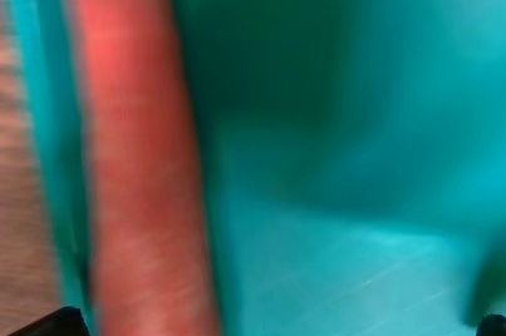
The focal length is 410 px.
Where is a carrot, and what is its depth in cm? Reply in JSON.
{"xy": [153, 296], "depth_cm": 8.7}
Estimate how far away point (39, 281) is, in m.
0.123
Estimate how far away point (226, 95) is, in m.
0.088
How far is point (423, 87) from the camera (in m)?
0.081
